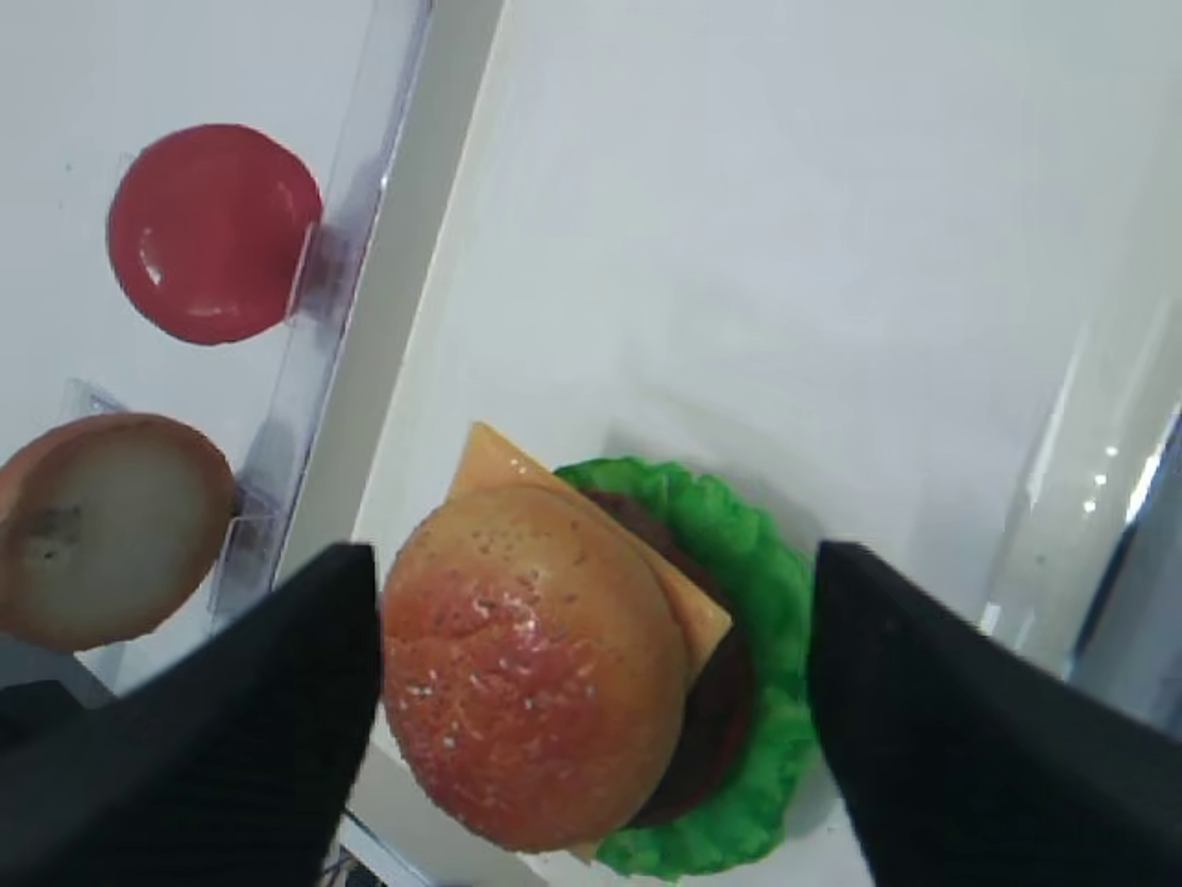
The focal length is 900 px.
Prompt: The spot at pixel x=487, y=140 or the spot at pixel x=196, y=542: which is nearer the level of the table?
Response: spot at pixel x=487, y=140

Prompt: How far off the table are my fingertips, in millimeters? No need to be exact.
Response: 151

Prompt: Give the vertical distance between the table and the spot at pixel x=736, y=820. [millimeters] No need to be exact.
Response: 26

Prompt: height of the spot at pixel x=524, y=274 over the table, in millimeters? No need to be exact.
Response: 0

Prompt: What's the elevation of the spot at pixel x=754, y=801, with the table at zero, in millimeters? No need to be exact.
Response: 25

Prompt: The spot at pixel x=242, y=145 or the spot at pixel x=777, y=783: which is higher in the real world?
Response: spot at pixel x=242, y=145

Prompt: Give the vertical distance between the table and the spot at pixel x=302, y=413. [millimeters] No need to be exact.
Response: 23

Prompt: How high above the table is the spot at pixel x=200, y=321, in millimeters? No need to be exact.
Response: 53

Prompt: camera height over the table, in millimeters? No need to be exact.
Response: 255

